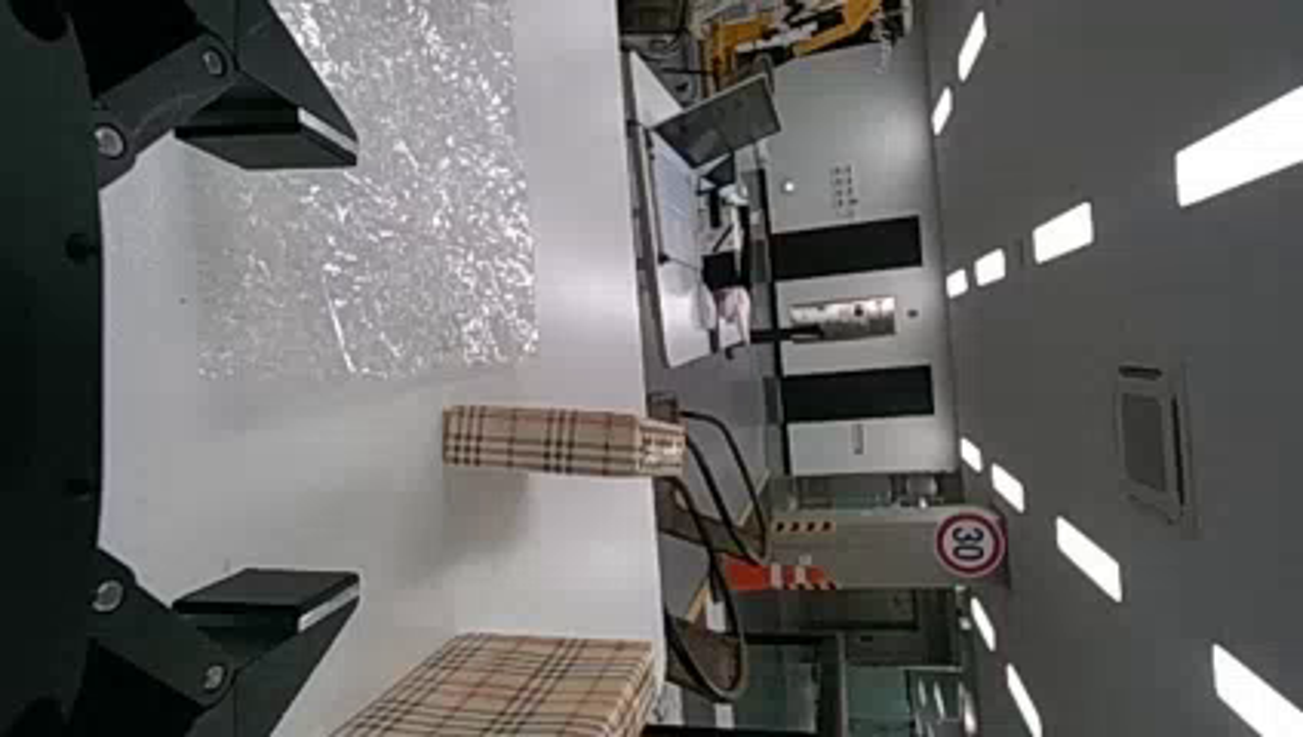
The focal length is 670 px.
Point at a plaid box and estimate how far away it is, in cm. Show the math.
Pixel: (499, 683)
Edge pixels: (394, 686), (653, 686)
Size in the image = 653 - 394 = 259 px
Actual size ~ 11.4 cm
Distance = focal length * actual size / size in the image = 670 * 11.4 / 259 = 29.5 cm
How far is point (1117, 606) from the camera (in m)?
4.462
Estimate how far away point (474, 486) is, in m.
0.375
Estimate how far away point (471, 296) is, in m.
0.338
